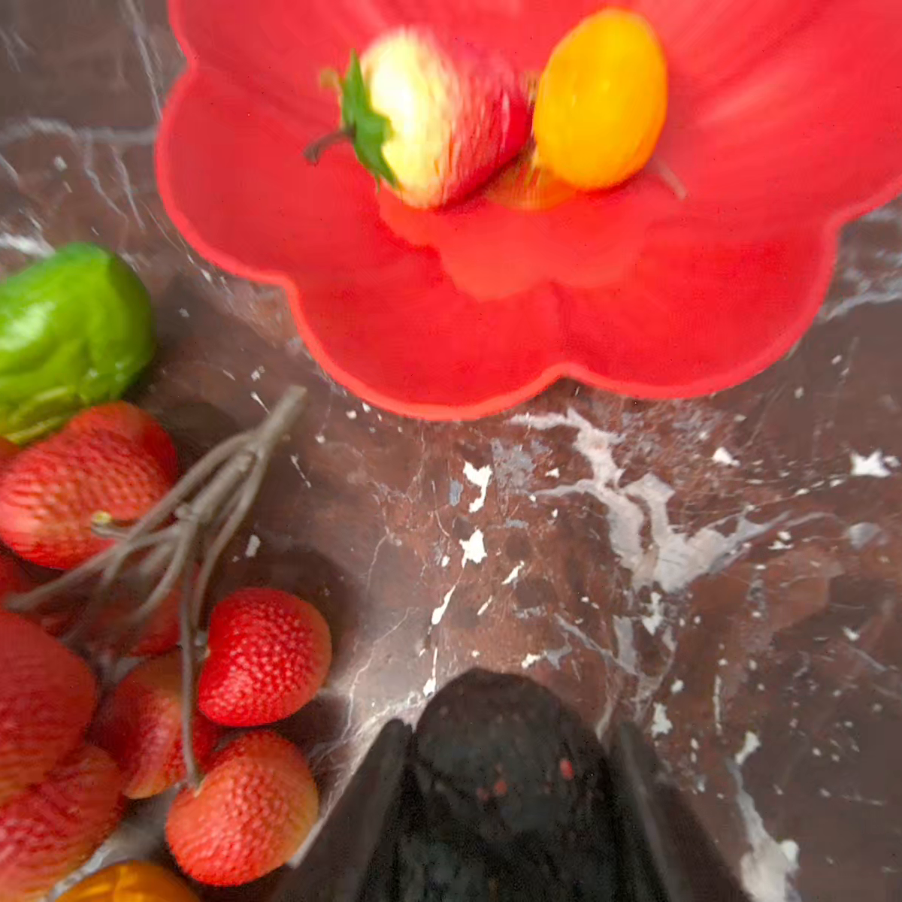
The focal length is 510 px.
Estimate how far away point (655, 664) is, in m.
0.173
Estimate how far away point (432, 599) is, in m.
0.182
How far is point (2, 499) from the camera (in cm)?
12.8
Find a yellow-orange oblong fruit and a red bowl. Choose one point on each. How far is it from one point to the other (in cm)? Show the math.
Yellow-orange oblong fruit: pixel (601, 104), depth: about 16.6 cm
Red bowl: pixel (641, 292), depth: about 18.8 cm
Difference across the image: about 5.5 cm
Depth difference = 18.8 - 16.6 = 2.2 cm
Total distance = sqrt(difference across the image^2 + depth difference^2) = sqrt(5.5^2 + 2.2^2) = 5.9 cm
